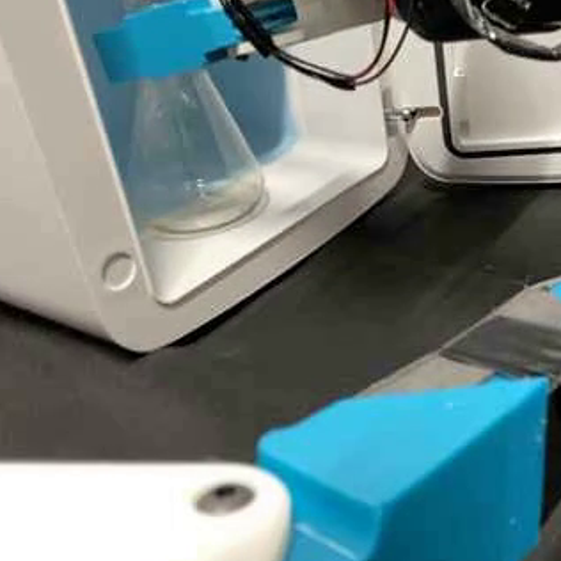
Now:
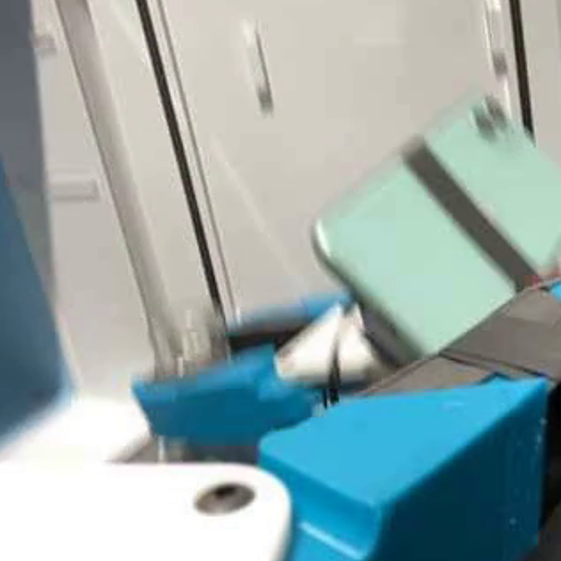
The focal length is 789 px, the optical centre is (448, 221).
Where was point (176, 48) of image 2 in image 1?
out of view
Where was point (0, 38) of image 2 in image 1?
out of view
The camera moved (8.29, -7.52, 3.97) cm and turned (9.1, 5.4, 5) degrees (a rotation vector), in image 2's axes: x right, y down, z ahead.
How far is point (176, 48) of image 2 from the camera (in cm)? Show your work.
Match in image 1: out of view, so can't triangulate
Depth ≈ 46.1 cm
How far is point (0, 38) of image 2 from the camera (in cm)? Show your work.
Match in image 1: out of view, so can't triangulate
Depth ≈ 46.7 cm
